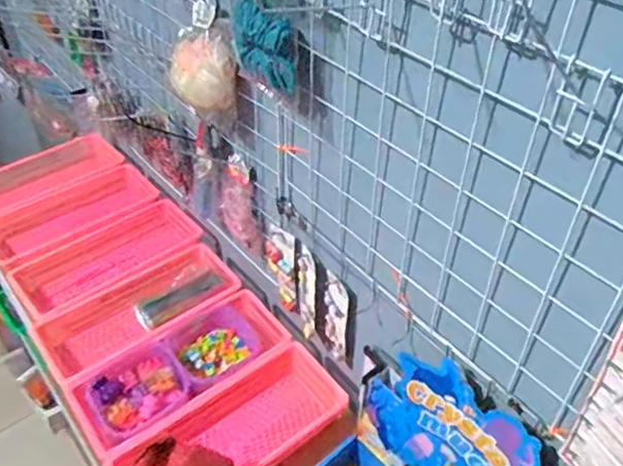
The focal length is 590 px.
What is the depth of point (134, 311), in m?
0.901
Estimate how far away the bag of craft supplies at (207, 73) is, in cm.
78.6
